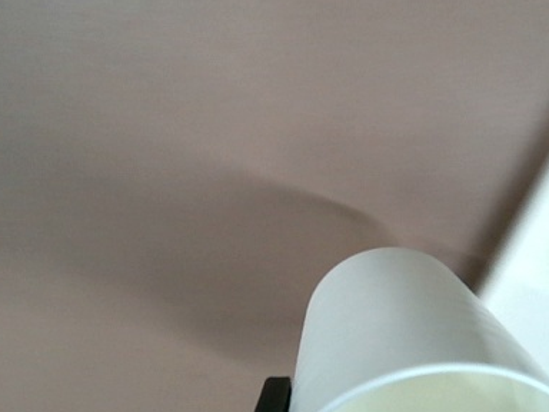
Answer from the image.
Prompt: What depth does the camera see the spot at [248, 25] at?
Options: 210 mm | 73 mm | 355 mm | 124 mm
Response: 210 mm

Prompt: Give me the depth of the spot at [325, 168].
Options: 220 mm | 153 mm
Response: 220 mm

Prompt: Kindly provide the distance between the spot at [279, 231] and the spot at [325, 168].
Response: 32 mm

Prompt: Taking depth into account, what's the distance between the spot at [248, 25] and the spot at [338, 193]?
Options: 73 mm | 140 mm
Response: 73 mm

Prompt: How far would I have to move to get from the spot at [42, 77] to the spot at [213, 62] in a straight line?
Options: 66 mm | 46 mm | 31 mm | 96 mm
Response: 66 mm

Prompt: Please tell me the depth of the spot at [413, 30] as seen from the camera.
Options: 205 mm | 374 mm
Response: 205 mm

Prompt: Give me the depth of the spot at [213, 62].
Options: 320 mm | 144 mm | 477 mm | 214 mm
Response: 214 mm

